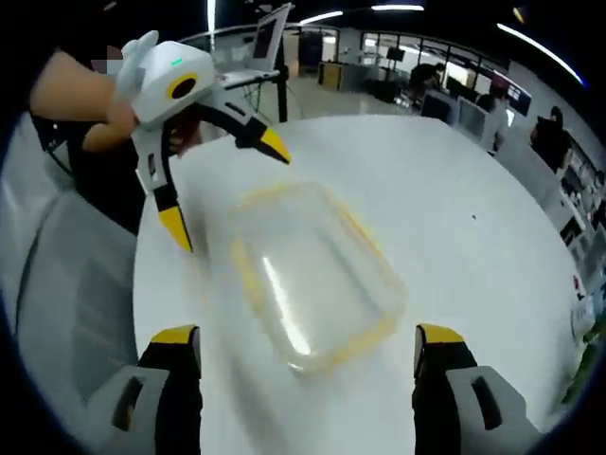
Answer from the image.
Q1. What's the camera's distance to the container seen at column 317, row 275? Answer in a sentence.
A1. In camera coordinates, the container seen at column 317, row 275 has a depth of 22.9 cm.

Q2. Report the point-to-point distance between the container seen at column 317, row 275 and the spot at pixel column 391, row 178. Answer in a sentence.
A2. The distance from the container seen at column 317, row 275 to the spot at pixel column 391, row 178 is 25.1 cm.

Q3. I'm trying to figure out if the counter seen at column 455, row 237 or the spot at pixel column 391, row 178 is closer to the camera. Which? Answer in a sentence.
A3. In the comparison between the counter seen at column 455, row 237 and the spot at pixel column 391, row 178, the closer to the camera is the counter seen at column 455, row 237.

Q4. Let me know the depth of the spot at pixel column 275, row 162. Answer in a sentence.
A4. The camera is separated from the spot at pixel column 275, row 162 by 38.0 cm.

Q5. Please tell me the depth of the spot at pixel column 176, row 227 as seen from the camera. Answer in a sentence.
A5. Measured from the camera, the spot at pixel column 176, row 227 is 16.2 cm away.

